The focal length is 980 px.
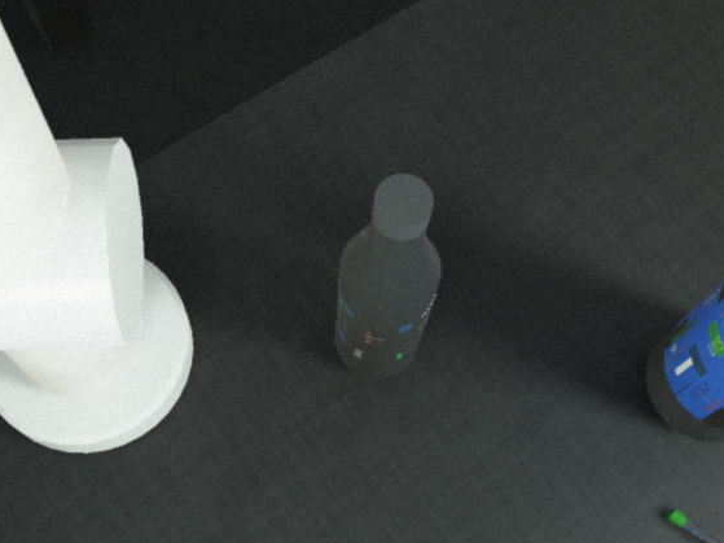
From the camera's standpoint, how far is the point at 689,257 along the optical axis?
0.744 metres

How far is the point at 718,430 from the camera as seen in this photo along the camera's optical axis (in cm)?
66.2

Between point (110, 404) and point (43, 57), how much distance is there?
54.92 inches

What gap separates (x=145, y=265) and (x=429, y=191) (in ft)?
0.873

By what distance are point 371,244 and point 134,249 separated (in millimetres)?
130

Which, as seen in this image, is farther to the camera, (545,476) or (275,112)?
(275,112)

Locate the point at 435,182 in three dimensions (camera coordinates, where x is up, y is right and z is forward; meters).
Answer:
(0.069, 0.057, 0.758)

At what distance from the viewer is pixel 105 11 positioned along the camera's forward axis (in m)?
1.918

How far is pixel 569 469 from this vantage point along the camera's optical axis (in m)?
0.682

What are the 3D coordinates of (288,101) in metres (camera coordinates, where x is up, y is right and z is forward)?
(0.134, -0.059, 0.778)

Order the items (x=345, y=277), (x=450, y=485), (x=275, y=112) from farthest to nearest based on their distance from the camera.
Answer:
(x=275, y=112), (x=450, y=485), (x=345, y=277)

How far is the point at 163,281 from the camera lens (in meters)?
0.681

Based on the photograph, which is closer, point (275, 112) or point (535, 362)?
point (535, 362)

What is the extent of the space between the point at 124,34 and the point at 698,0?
52.08 inches

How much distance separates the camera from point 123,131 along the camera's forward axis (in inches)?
71.77

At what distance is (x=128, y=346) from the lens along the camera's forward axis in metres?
0.631

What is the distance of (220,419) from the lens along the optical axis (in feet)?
2.242

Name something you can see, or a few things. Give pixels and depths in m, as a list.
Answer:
- bottle [387, 281]: 0.548 m
